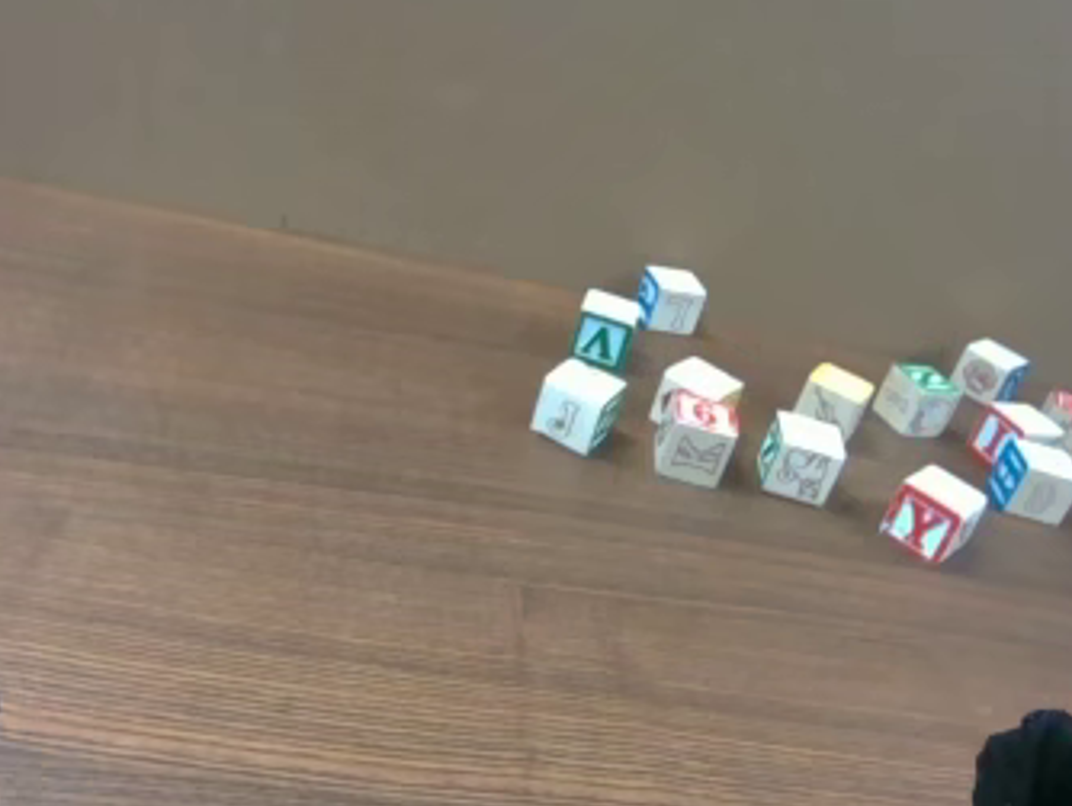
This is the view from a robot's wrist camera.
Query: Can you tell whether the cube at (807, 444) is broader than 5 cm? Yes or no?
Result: No.
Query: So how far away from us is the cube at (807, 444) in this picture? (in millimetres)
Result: It's about 484 mm away.
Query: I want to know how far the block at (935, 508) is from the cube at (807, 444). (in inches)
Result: I get 2.5 in.
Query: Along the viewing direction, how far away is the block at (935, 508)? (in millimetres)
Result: Approximately 468 mm.
